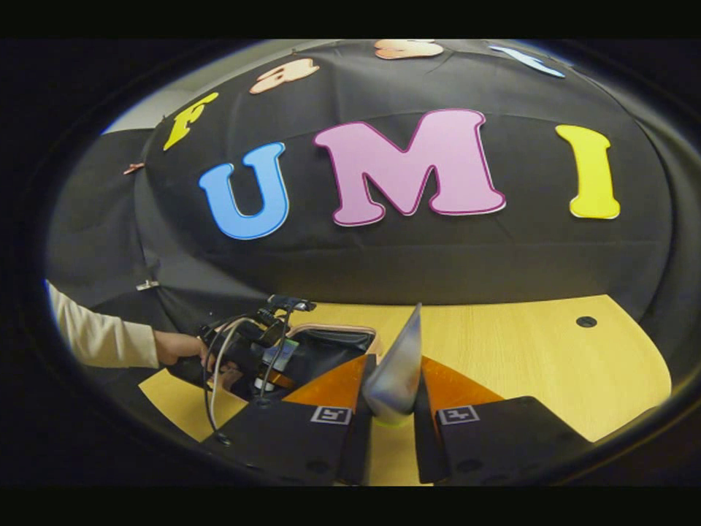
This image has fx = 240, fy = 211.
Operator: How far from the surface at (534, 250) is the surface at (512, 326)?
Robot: 20.7cm
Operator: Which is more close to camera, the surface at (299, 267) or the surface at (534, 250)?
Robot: the surface at (534, 250)
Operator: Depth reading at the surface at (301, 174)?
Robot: 53.0cm
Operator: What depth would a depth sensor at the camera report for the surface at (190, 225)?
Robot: 69.8cm
